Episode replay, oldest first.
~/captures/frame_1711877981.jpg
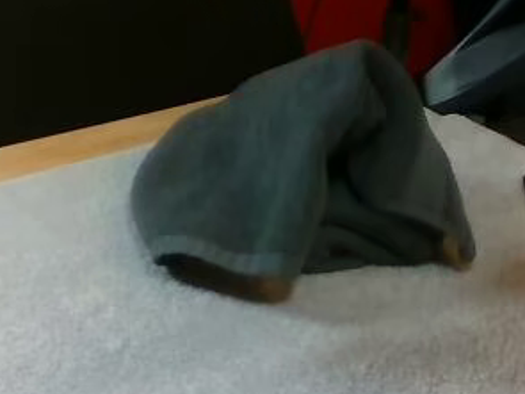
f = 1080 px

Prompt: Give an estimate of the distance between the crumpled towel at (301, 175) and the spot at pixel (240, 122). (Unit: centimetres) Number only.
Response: 7.5

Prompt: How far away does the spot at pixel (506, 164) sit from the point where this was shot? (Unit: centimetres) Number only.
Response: 82.9

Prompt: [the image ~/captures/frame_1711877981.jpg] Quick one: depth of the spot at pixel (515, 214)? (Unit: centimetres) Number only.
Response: 76.0

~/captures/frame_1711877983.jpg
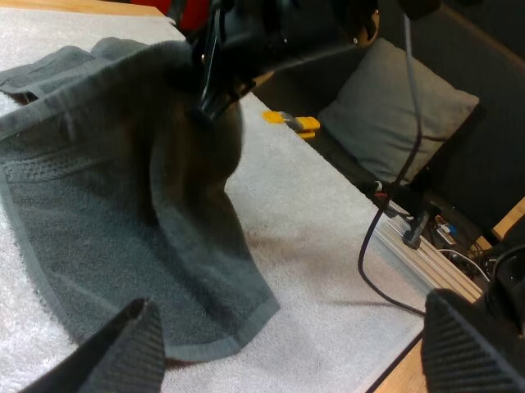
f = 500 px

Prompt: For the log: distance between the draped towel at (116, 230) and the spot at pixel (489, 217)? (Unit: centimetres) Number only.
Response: 103.6

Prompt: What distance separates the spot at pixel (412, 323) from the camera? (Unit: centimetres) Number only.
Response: 49.1

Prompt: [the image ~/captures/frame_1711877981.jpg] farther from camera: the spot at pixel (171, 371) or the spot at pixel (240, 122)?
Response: spot at pixel (240, 122)

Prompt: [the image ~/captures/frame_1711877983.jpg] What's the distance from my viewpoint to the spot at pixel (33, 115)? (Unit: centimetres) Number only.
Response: 42.1

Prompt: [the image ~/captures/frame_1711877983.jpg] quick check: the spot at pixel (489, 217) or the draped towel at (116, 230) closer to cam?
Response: draped towel at (116, 230)

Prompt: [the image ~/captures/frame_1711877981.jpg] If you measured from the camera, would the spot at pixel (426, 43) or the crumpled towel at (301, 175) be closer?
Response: crumpled towel at (301, 175)

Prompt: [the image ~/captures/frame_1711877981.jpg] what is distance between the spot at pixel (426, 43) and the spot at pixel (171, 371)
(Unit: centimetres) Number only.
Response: 101.6

